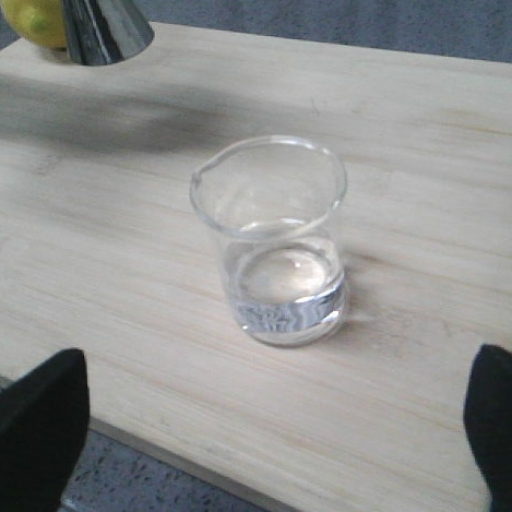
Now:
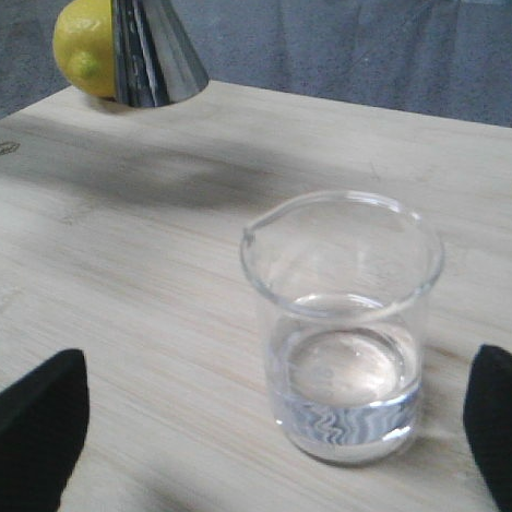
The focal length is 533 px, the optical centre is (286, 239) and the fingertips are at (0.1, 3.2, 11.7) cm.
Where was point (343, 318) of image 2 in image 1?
[276, 236]
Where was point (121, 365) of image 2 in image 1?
[107, 290]
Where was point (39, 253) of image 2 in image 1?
[20, 203]
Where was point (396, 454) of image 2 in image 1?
[328, 335]
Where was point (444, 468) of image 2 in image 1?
[364, 341]
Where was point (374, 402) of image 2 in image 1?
[307, 297]
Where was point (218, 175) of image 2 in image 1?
[174, 119]
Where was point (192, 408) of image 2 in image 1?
[167, 317]
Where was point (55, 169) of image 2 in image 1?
[20, 124]
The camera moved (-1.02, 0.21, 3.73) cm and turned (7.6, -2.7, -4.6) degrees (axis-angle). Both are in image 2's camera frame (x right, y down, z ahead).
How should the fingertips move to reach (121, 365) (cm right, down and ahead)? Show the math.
In image 1: (107, 290)
Lens distortion: small, but the point shifts too little to triangulate reliably
Depth by eye ~ 18.6 cm
Right of the camera = (x - centre x) * depth / focal length = (121 - 286) * 18.6 / 533 = -5.8 cm
Down from the camera = (y - centre y) * depth / focal length = (365 - 239) * 18.6 / 533 = 4.4 cm
Offset = (right, down, depth) - fingertips = (-5.8, 4.4, 18.6) - (0.1, 3.2, 11.7) = (-5.9, 1.2, 6.9) cm
Between the fingers? no
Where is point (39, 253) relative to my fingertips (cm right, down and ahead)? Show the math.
In image 1: (20, 203)
Lens distortion: small
Corrected for the turn = (20, 203) rotated by (-7.6, 2.7, 4.6) degrees = (52, 254)
Parallax in x = 52 - 39 = 13 px
Pixels from centre = 52 - 286 = -234 px
Depth = (focal length * move right - pixels from centre * move ahead) / parallax = (533 * (-1.02) - (-234) * 3.73) / 13 = (-543.66 - (-872.82)) / 13 = 329.16 / 13 = 25.3 cm
Right of the camera = (x - centre x) * depth / focal length = (39 - 286) * 25.3 / 533 = -11.7 cm
Down from the camera = (y - centre y) * depth / focal length = (253 - 239) * 25.3 / 533 = 0.7 cm
Offset = (right, down, depth) - fingertips = (-11.7, 0.7, 25.3) - (0.1, 3.2, 11.7) = (-11.8, -2.5, 13.6) cm
Between the fingers? no
